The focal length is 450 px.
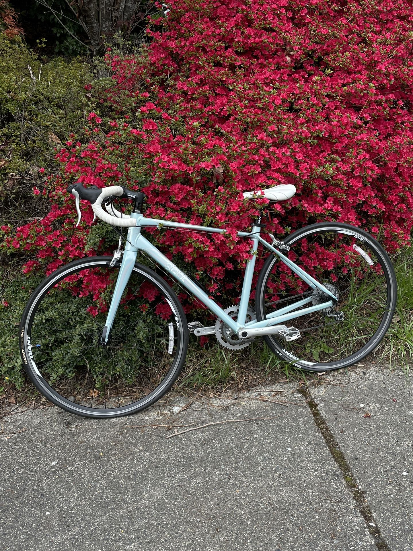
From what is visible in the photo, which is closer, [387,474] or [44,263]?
[387,474]

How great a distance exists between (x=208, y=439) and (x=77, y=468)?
0.69 m

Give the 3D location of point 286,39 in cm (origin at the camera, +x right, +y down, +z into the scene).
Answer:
(63, -187, 358)

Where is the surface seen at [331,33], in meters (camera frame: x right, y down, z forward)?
(0.99, -1.93, 3.60)

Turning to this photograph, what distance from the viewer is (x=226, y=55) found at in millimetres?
3643

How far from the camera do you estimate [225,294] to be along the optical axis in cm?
313

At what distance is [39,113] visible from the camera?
144 inches

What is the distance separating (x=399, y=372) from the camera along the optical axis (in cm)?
290

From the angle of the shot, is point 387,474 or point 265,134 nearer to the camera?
point 387,474

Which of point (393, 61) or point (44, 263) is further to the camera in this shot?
point (393, 61)

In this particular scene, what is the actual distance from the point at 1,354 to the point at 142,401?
97cm

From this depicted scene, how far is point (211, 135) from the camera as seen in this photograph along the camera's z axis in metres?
2.96

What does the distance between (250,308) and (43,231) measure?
141cm

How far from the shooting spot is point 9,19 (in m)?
4.42

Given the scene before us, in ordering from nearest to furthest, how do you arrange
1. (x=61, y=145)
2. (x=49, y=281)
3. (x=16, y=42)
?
(x=49, y=281) < (x=61, y=145) < (x=16, y=42)

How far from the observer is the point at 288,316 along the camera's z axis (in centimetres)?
286

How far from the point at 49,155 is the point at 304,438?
2741 mm

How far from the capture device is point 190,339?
3.04 meters

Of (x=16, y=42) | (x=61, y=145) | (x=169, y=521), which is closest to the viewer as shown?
(x=169, y=521)

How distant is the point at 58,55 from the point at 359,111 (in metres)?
3.86

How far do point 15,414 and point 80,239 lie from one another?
3.67 ft

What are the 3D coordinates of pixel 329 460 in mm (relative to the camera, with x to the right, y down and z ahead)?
(612, 917, 2244)

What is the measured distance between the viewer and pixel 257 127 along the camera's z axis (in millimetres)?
3094
